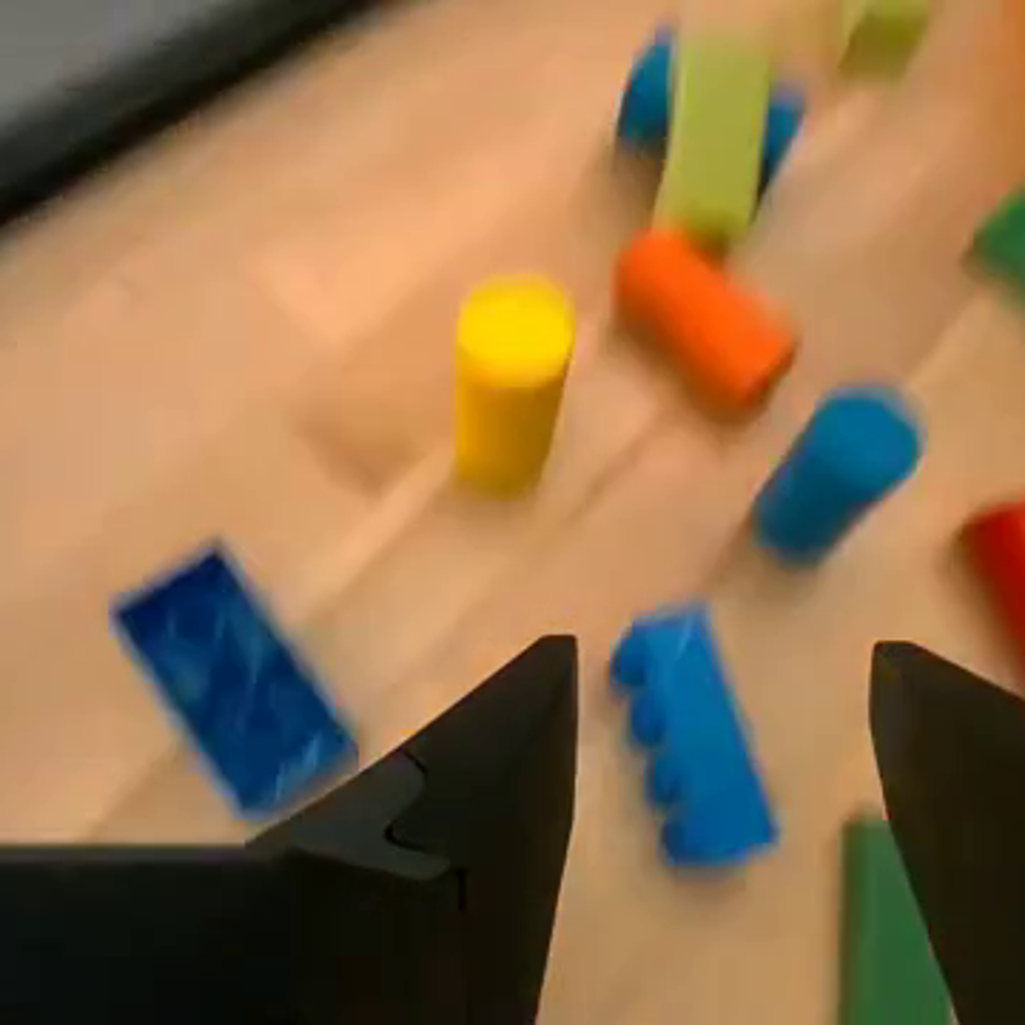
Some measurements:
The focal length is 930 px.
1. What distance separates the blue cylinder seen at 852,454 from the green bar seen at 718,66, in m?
Just about 0.141 m.
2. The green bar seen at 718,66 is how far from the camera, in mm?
The depth is 290 mm.
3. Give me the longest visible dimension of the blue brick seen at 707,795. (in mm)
I'd guess 64 mm.
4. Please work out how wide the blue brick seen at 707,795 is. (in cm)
The blue brick seen at 707,795: about 2.6 cm.
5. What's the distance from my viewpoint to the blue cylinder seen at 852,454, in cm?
23.4 cm from the camera.
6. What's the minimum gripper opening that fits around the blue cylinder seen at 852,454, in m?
About 0.026 m across.
